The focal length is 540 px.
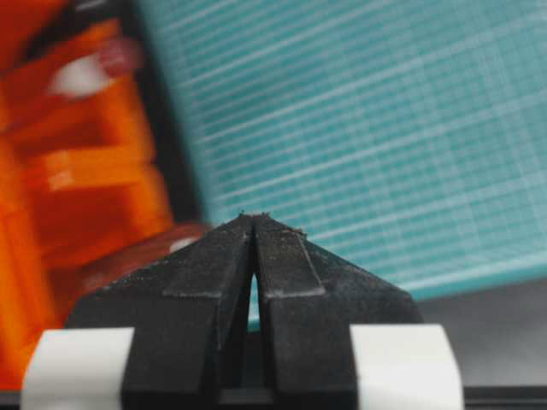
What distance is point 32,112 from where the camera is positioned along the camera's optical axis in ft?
1.103

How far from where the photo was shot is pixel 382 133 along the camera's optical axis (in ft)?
1.305

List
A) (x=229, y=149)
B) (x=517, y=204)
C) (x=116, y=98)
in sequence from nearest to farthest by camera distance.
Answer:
(x=116, y=98)
(x=517, y=204)
(x=229, y=149)

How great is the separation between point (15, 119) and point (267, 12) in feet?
0.680

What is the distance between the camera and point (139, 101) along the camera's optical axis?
1.548 feet

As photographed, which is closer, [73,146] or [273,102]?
[73,146]

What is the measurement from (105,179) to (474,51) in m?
0.265

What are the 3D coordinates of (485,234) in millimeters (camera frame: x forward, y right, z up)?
(370, 151, -22)

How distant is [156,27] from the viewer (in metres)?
0.467

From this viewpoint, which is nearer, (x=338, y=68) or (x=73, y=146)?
(x=73, y=146)

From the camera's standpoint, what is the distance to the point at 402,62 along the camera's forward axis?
0.395 m

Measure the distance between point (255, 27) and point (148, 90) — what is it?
108 mm

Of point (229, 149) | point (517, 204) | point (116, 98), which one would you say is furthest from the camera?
point (229, 149)

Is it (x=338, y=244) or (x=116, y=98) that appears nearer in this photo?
(x=116, y=98)

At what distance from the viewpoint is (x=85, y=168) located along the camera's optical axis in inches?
10.55

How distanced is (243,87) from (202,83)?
0.036m

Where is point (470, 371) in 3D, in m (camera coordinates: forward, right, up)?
(0.367, 0.140, -0.116)

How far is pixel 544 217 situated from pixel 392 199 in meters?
0.099

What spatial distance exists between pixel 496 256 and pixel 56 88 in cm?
29.8

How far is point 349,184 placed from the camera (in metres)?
0.406

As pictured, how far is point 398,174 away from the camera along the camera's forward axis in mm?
393

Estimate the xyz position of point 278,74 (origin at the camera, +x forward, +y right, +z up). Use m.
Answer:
(0.428, 0.012, 0.100)

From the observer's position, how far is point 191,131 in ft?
1.489
